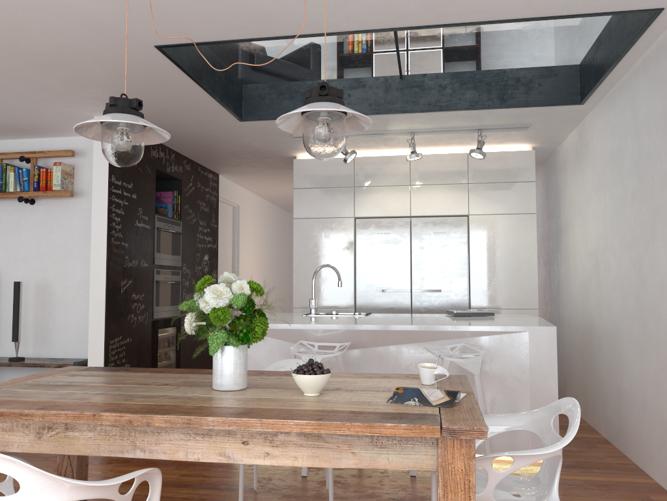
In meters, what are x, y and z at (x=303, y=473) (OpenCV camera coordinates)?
(-0.18, 1.32, 3.43)

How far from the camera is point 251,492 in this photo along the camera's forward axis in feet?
10.4

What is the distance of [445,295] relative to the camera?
565 centimetres

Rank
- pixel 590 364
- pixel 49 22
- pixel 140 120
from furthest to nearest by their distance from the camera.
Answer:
pixel 590 364 → pixel 49 22 → pixel 140 120

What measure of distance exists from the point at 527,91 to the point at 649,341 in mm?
2068

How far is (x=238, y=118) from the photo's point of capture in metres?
4.73

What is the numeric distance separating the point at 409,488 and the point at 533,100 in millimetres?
2966

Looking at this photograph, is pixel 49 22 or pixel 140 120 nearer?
pixel 140 120

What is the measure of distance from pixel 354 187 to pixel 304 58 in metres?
1.82

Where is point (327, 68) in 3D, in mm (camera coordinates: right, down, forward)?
(-43, -1405, 4475)

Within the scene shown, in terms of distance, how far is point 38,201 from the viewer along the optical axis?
210 inches

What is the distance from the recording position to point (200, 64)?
3920 mm

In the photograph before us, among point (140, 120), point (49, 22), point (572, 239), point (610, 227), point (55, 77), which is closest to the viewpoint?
point (140, 120)

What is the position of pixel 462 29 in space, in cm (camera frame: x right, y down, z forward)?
(85, -145, 380)

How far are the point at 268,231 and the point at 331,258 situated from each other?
3.59 m

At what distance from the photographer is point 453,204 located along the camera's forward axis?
5.68 meters

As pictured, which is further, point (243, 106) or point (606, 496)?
point (243, 106)

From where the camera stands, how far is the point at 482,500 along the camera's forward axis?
1.93 metres

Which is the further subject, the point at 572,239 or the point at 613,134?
the point at 572,239

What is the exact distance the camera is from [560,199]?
223 inches

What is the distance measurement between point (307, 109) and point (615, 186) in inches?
111

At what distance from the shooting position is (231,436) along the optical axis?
5.76ft

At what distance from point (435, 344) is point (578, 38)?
2292 mm
